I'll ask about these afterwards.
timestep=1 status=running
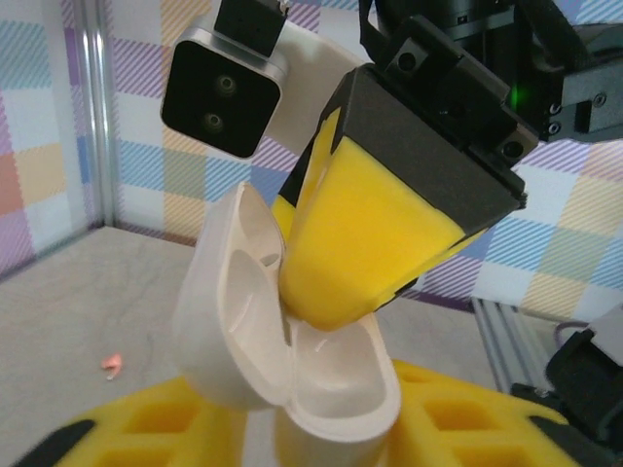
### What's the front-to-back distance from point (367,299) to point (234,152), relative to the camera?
0.084 metres

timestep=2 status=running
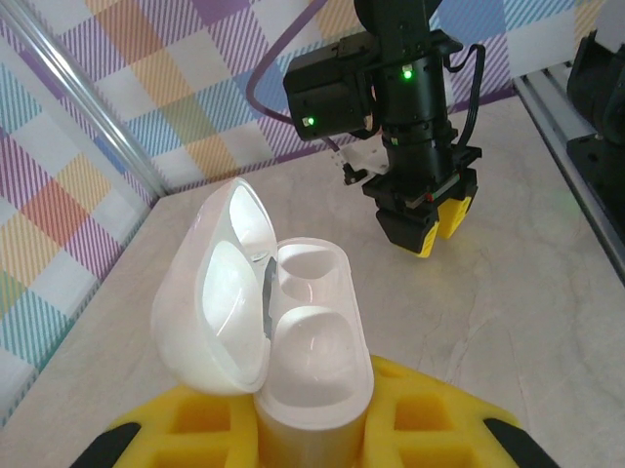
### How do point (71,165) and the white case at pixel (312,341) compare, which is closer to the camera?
The white case at pixel (312,341)

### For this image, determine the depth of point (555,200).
0.399 metres

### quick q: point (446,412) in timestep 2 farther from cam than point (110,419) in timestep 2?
Nope

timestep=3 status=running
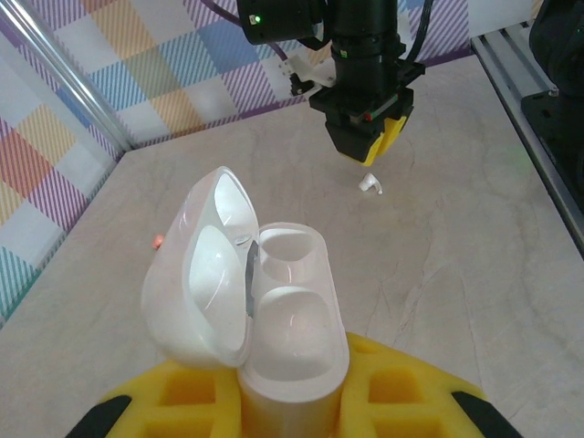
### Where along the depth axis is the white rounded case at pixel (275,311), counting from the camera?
0.076 metres

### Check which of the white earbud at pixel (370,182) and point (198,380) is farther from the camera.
The white earbud at pixel (370,182)

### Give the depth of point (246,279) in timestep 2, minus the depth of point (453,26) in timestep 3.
-0.496 metres

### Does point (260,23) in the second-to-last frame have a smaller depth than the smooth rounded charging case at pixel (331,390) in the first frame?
Nope

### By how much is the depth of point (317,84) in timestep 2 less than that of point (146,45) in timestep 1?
0.340 metres

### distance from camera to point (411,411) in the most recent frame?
0.056 metres

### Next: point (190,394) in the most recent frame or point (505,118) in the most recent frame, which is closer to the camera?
Point (190,394) in the most recent frame

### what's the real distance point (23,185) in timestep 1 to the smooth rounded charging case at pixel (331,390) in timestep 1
0.694 metres

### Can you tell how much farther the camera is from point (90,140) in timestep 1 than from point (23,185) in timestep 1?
0.109 metres

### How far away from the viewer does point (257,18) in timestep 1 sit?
0.134 metres

